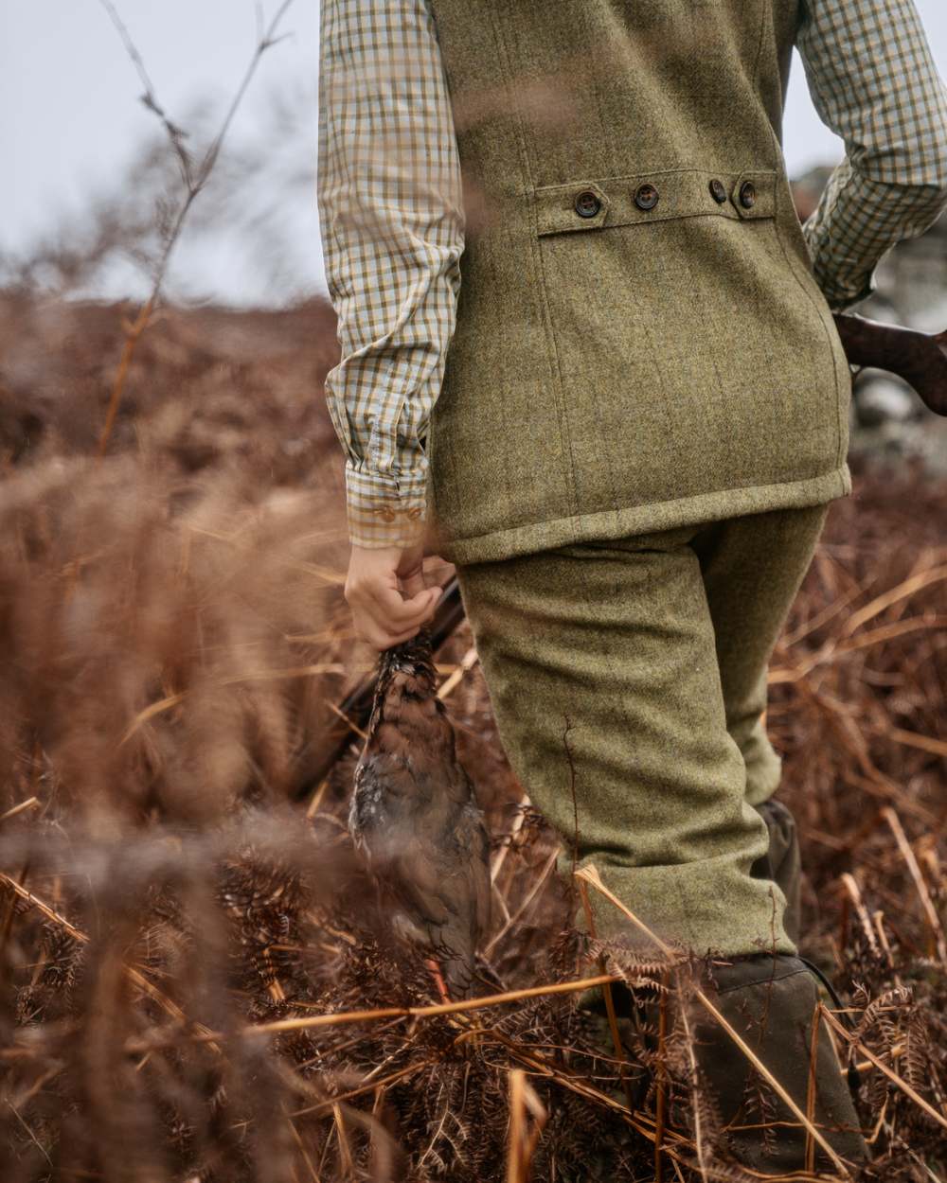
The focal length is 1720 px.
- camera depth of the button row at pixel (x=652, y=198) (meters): 1.76
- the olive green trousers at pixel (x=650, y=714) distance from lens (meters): 1.79
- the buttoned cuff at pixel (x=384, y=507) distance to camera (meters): 1.73
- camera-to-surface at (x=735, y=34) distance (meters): 1.81
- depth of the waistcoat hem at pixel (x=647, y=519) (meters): 1.75
